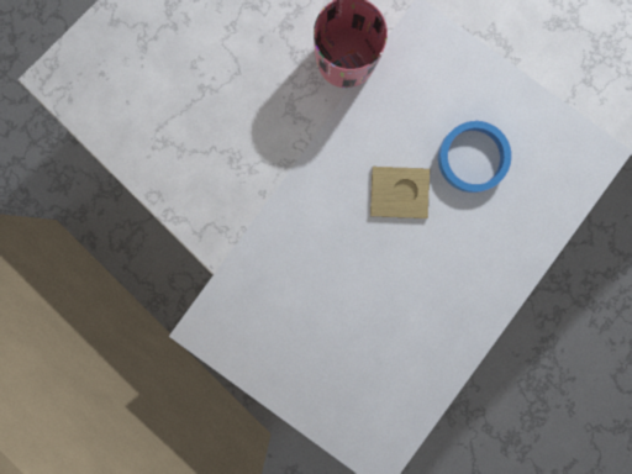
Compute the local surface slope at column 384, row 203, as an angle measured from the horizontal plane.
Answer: Approx. 0 deg.
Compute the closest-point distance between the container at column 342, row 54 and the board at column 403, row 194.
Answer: Approx. 4.4 in.
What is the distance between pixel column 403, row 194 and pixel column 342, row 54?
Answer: Approx. 8.2 in.
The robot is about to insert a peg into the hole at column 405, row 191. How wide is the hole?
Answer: Approx. 1.3 in.
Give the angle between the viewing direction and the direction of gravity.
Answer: Approx. 1 deg.
